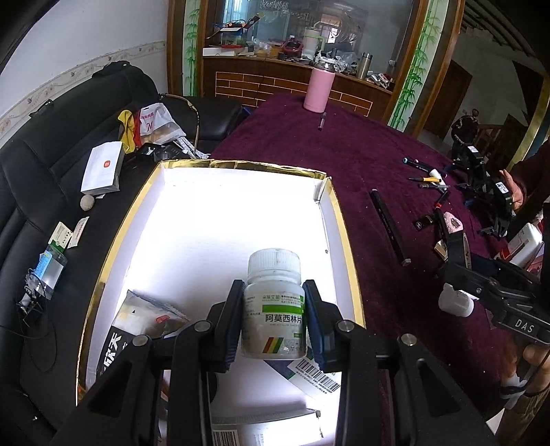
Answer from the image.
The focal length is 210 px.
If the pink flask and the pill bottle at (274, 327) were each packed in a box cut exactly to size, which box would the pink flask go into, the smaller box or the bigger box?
the bigger box
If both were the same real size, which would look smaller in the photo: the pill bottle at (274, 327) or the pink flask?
the pink flask
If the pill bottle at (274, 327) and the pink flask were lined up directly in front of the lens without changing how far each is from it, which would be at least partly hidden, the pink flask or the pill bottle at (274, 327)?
the pink flask
